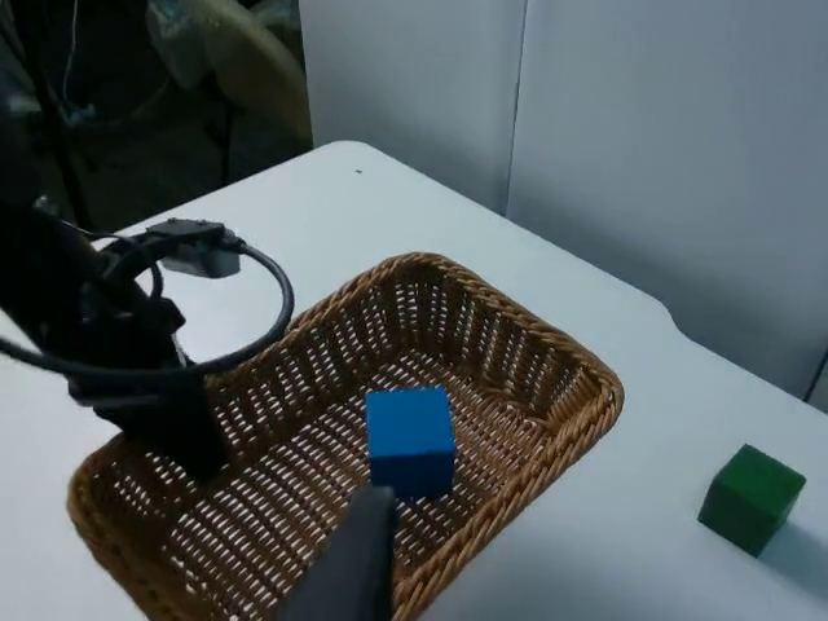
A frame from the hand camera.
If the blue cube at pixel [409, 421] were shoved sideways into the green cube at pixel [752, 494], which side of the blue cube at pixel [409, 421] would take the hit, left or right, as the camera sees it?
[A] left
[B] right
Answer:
B
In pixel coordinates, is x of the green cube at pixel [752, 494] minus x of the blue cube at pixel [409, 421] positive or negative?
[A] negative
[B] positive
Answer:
B
